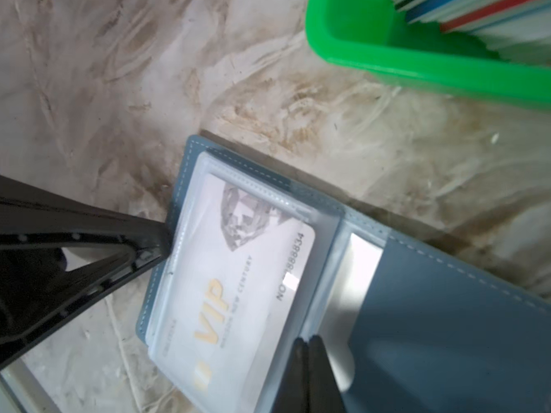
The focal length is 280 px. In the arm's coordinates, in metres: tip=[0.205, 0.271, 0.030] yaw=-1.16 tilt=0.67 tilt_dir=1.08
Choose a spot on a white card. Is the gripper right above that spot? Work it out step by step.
White card: at (244, 275)
Where the gripper would land: (327, 333)
Gap right in the picture: about -0.026 m
Gap up in the picture: about 0.022 m
Picture right, in the arm's axes = (cos(yaw), sin(yaw)) = (cos(-1.16), sin(-1.16)) = (0.399, -0.917)
Picture up, in the arm's axes = (-sin(yaw), cos(yaw)) = (0.917, 0.399)
Move = gap right * picture right + gap up * picture up = -0.026 * (0.399, -0.917) + 0.022 * (0.917, 0.399) = (0.010, 0.033) m
Goal = tip + move = (0.205, 0.271) + (0.010, 0.033) = (0.215, 0.304) m
Length of the move = sqrt(0.010^2 + 0.033^2) = 0.034 m
Lined up (within 0.02 m)? 0.034 >= 0.02, so no
